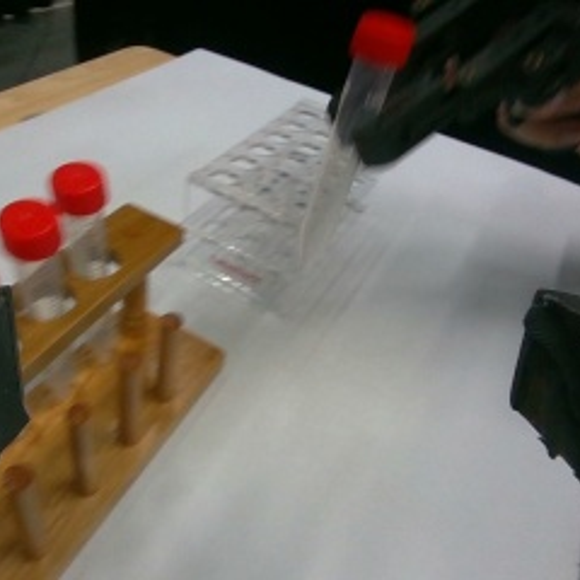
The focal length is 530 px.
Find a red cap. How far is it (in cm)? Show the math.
Pixel: (76, 180)
Edge pixels: (54, 188), (105, 188)
Apparent span = 105 - 54 = 51 px
Real span: about 1.8 cm
Depth = focal length * real span / apparent span = 530 * 1.8 / 51 = 18.7 cm
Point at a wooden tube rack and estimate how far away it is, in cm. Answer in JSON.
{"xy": [8, 542], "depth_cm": 20.8}
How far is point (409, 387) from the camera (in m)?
0.308
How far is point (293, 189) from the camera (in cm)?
32.5
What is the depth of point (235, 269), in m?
0.342
